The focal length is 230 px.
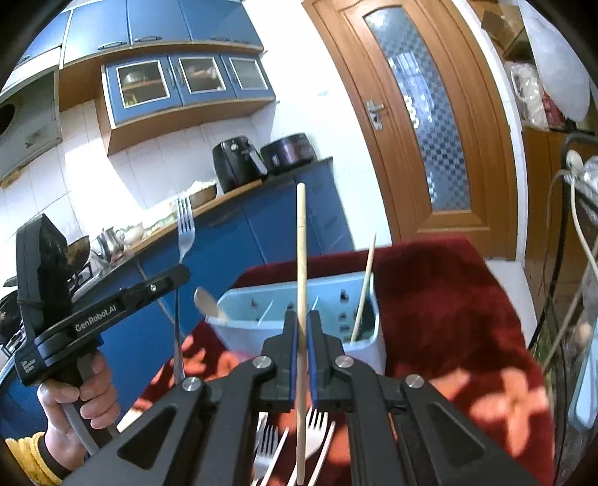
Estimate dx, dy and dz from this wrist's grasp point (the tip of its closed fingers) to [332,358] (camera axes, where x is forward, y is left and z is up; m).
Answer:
(-0.047, -0.012, -0.002)

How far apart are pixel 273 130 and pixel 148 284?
5.385 ft

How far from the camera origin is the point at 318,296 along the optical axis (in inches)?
9.84

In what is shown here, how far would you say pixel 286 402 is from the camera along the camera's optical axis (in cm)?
6.6

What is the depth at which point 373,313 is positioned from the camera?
0.708 ft

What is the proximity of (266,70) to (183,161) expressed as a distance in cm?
88.3

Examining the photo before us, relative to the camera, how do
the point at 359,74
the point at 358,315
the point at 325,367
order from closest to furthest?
the point at 325,367
the point at 358,315
the point at 359,74

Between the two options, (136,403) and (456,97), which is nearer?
(136,403)

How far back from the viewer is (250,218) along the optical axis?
0.933m

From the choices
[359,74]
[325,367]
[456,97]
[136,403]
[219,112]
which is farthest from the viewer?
[219,112]

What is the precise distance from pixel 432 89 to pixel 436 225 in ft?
2.637

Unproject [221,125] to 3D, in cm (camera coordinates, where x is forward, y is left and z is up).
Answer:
(131.7, 54.0, 92.3)

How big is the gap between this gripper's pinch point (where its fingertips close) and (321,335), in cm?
3.4

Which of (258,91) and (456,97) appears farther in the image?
(258,91)

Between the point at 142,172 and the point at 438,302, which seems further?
the point at 142,172

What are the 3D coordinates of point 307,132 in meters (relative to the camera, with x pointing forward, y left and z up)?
(1.354, -0.054, 0.842)

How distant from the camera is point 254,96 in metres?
1.154

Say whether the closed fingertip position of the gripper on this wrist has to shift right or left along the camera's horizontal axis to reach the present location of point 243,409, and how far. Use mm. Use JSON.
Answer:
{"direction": "left", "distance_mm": 18}

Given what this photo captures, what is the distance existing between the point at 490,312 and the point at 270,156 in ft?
4.406

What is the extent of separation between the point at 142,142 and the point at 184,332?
3.445 feet

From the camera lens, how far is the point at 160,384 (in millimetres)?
313

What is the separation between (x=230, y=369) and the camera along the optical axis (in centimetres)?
33.2

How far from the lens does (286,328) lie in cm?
10.3

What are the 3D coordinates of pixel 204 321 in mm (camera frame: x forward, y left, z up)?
(461, 210, -136)

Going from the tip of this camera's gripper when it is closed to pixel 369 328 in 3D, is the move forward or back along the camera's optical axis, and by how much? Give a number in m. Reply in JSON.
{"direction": "forward", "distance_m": 0.097}

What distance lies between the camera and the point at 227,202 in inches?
33.05

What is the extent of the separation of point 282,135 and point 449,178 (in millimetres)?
1140
